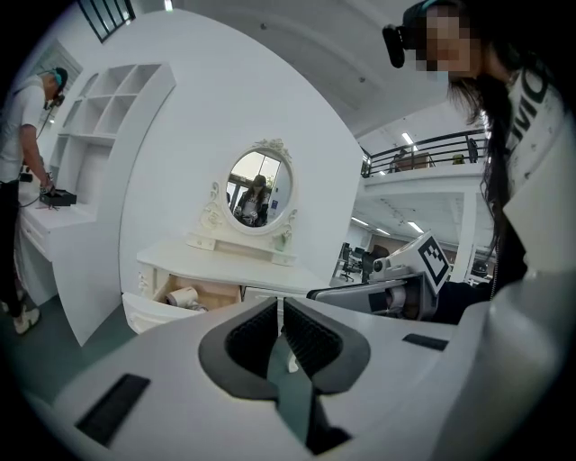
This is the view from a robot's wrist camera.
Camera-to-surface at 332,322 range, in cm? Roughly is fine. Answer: 6
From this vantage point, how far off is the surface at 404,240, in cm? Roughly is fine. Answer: 486
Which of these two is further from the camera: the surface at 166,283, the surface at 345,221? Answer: surface at 345,221
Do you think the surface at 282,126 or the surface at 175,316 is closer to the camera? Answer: surface at 175,316
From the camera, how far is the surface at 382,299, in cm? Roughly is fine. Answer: 11
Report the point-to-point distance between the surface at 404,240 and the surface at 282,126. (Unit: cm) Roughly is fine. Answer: 676
